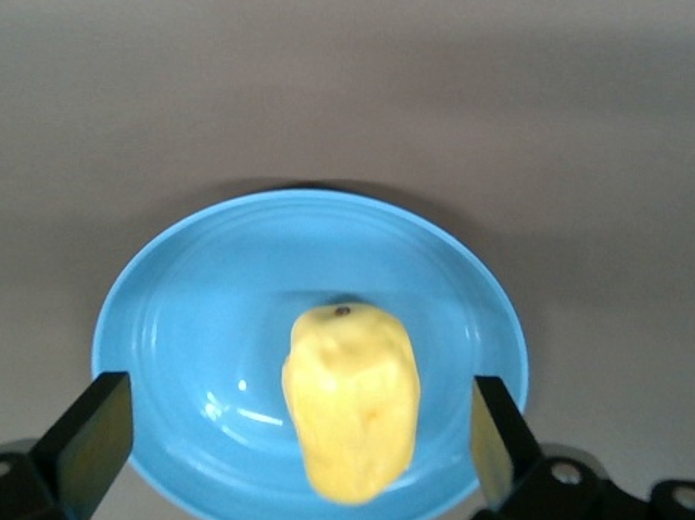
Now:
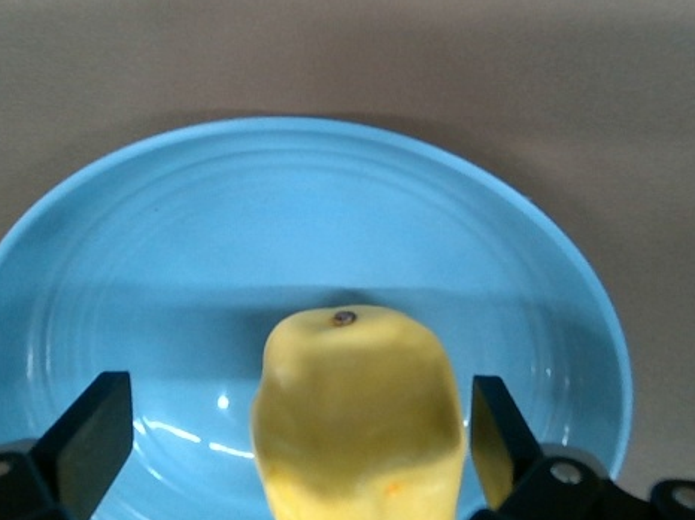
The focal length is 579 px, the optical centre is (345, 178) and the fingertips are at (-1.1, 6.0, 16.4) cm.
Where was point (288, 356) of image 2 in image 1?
[307, 336]
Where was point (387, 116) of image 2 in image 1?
[374, 185]
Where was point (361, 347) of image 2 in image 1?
[352, 329]
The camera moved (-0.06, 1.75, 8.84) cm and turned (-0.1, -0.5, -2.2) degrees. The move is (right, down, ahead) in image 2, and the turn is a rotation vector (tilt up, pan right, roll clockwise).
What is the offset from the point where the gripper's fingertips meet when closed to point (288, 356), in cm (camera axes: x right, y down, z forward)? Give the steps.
Same point in image 1: (307, 336)
Lens distortion: small
Corrected for the turn = (307, 336) rotated by (0.1, 0.5, 2.2) degrees = (306, 333)
Shift in y = 333 - 356 = -23 px
Pixels from centre = 333 - 178 = 155 px
Depth = (focal length · move down - pixels from centre · move ahead) / shift = (579 · 1.75 - 155 · 8.84) / (-23) = (1013.25 - 1370.2) / (-23) = -356.95 / (-23) = 15.5 cm
Right of the camera = (x - centre x) · depth / focal length = (288 - 345) · 15.5 / 579 = -1.5 cm
Down from the camera = (y - centre y) · depth / focal length = (356 - 178) · 15.5 / 579 = 4.8 cm
Offset = (right, down, depth) - fingertips = (-1.5, 4.8, 15.5) - (-1.1, 6.0, 16.4) = (-0.4, -1.2, -0.9) cm
Between the fingers? maybe
